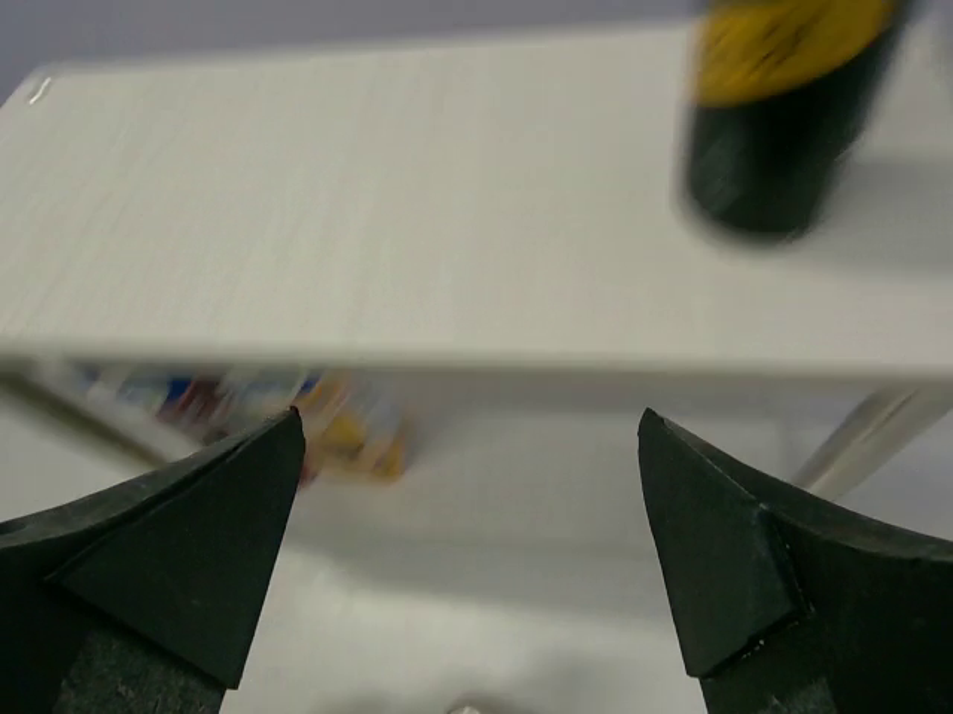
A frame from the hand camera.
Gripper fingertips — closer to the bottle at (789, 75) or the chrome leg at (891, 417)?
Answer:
The bottle.
